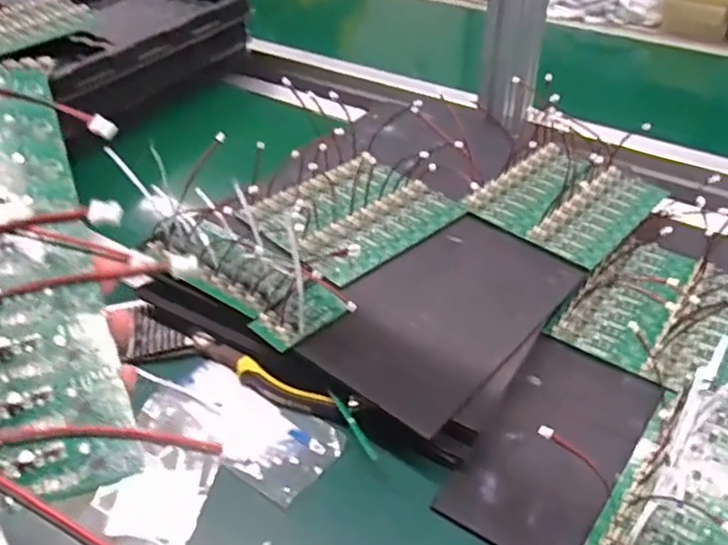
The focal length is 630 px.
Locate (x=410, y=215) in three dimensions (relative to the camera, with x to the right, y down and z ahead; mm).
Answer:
(50, -62, 685)

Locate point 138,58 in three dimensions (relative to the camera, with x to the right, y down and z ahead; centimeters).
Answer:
(-31.4, -29.9, 88.4)

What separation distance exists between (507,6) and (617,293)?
0.387 metres

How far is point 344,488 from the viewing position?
0.484 meters

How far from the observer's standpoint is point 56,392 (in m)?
0.243

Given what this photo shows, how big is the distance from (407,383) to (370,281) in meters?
0.123

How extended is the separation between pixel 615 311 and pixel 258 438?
0.362 m

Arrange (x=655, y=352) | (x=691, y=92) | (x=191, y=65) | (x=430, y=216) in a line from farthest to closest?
1. (x=691, y=92)
2. (x=191, y=65)
3. (x=430, y=216)
4. (x=655, y=352)

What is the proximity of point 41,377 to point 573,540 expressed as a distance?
1.219ft

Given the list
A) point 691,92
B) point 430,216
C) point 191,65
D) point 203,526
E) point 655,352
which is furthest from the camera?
point 691,92

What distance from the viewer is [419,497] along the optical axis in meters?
0.479

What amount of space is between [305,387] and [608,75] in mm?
1080

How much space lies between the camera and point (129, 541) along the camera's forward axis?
460 millimetres

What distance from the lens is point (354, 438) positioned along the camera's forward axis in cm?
50.8

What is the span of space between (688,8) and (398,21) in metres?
0.615

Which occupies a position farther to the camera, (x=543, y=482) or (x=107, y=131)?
(x=543, y=482)

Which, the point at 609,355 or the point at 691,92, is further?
the point at 691,92

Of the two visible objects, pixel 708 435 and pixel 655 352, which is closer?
pixel 708 435

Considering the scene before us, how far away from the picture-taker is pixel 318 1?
146.1 centimetres

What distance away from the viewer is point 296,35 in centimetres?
149.7

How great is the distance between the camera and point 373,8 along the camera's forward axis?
1471mm

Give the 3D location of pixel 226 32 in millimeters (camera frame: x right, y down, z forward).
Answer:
(-223, -388, 1025)

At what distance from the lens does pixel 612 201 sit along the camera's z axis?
0.711 m
